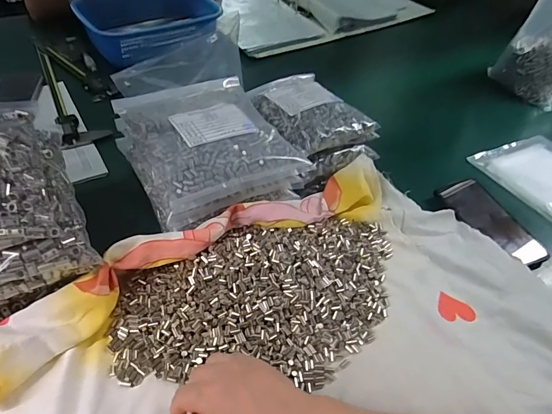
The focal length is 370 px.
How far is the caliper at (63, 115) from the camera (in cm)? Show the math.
Opposite edges: (63, 38), (94, 144)
Actual size ≈ 20.7 cm
Size in the image = √((94 − 63)² + (144 − 38)²) = 110 px
Depth = focal length × actual size / size in the image = 370 × 20.7 / 110 = 69.6 cm
